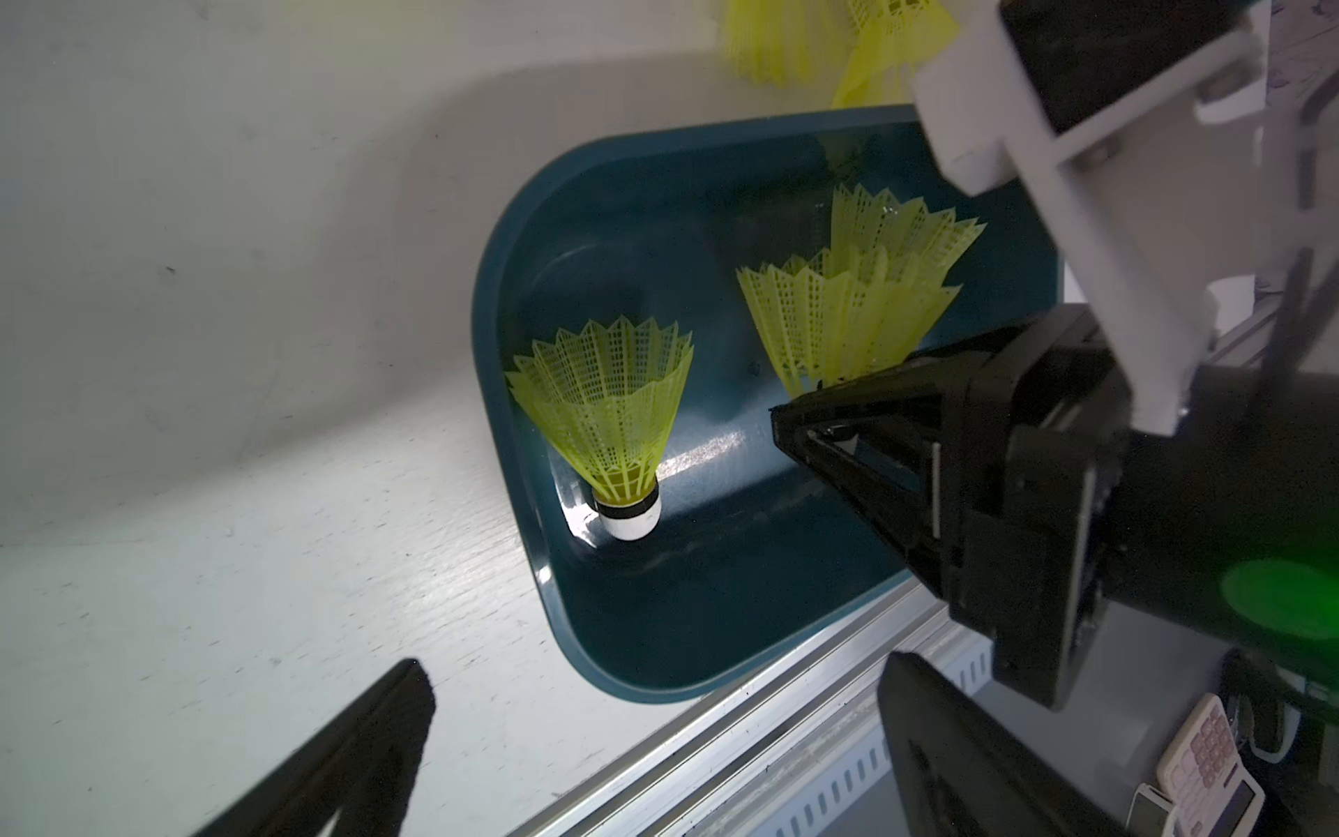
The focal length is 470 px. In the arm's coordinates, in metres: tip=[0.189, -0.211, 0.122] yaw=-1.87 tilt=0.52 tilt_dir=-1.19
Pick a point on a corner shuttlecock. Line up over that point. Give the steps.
Corner shuttlecock: pixel (605, 413)
Going straight down, the gripper lands at: (556, 507)
Offset right in the picture ~ 0.008 m
Offset up in the picture ~ 0.042 m
Picture right, in the arm's axes = (cos(yaw), sin(yaw)) = (cos(-1.87), sin(-1.87)) = (-0.295, -0.956)
Picture up, in the arm's axes = (-sin(yaw), cos(yaw)) = (0.956, -0.295)
Move = offset right * picture right + offset up * picture up = 0.008 * (-0.295, -0.956) + 0.042 * (0.956, -0.295) = (0.038, -0.020) m
New position = tip + move = (0.189, -0.211) + (0.038, -0.020) = (0.227, -0.231) m
Length of the move = sqrt(0.038**2 + (-0.020)**2) = 0.043 m
Lined up before the move (within 0.02 m)? 0.043 >= 0.02, so no
